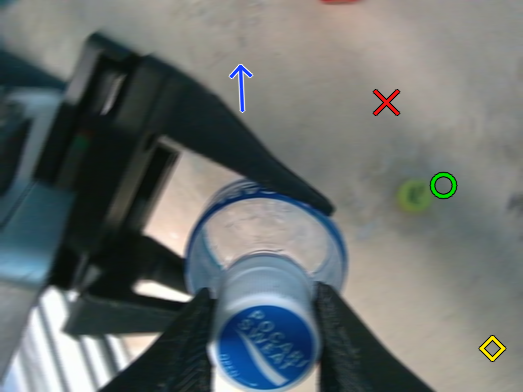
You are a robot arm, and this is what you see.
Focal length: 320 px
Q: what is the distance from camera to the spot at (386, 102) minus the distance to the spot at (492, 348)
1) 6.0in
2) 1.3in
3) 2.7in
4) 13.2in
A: 3) 2.7in
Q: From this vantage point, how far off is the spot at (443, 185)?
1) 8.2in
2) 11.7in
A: 2) 11.7in
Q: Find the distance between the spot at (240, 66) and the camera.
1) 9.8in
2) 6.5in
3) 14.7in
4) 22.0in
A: 3) 14.7in
